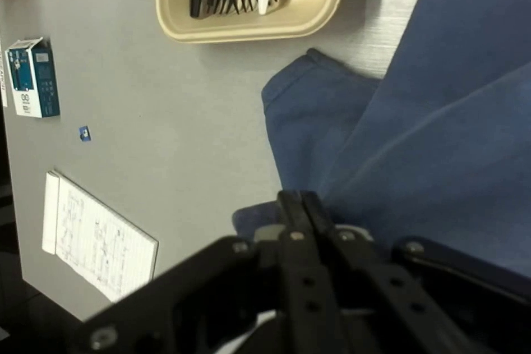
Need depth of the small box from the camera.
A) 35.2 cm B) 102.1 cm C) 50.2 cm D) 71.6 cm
C)
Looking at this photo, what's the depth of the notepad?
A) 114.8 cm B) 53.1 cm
B)
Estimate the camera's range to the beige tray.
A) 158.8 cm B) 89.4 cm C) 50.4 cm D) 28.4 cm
D)
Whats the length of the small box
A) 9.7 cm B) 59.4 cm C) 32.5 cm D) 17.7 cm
A)
